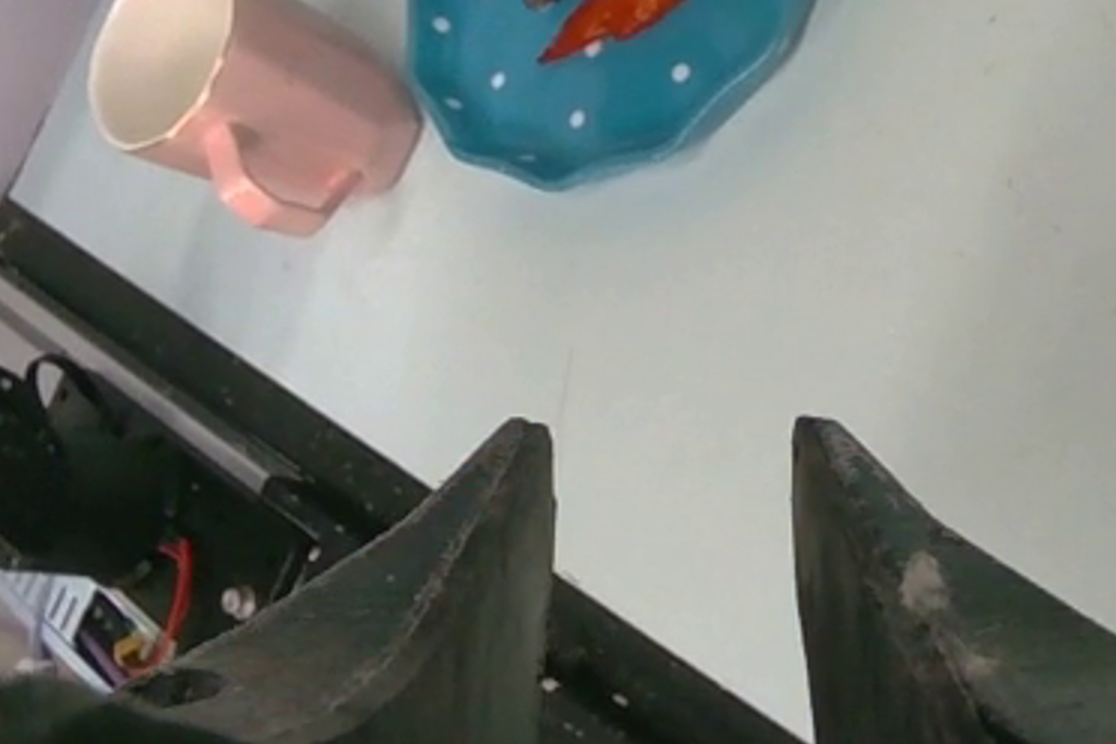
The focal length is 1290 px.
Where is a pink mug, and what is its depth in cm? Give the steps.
Location: (247, 94)
Edge pixels: (109, 16), (397, 176)
Size in pixels = sqrt((397 - 109)^2 + (176 - 16)^2) = 329 px
True size ≈ 12.7 cm
Distance = focal length * true size / size in pixels = 1290 * 12.7 / 329 = 49.8 cm
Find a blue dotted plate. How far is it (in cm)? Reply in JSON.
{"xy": [556, 124], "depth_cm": 50.4}
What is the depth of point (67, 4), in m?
0.78
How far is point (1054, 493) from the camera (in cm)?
37.8
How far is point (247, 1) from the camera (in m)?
0.47
